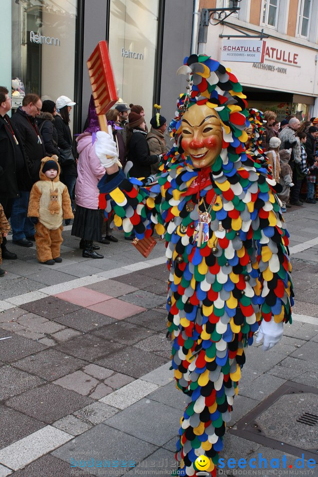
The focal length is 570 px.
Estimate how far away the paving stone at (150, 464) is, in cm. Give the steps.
Endpoints: (128, 472), (175, 472)
Actual size ≈ 27.8 cm
Apparent size = 175 - 128 = 47 px
Depth = focal length × actual size / apparent size = 570 × 27.8 / 47 = 337.1 cm
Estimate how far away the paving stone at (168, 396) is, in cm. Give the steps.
Endpoints: (150, 394), (184, 410)
Actual size ≈ 26.8 cm
Apparent size = √((184 - 150)² + (410 - 394)²) = 38 px
Depth = focal length × actual size / apparent size = 570 × 26.8 / 38 = 402.0 cm
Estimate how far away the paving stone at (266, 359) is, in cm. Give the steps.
Endpoints: (246, 359), (284, 356)
Actual size ≈ 33.2 cm
Apparent size = √((284 - 246)² + (359 - 356)²) = 38 px
Depth = focal length × actual size / apparent size = 570 × 33.2 / 38 = 498.0 cm
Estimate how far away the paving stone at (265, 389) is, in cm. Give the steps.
Endpoints: (238, 394), (286, 380)
Actual size ≈ 37.6 cm
Apparent size = √((286 - 238)² + (394 - 380)²) = 50 px
Depth = focal length × actual size / apparent size = 570 × 37.6 / 50 = 428.6 cm
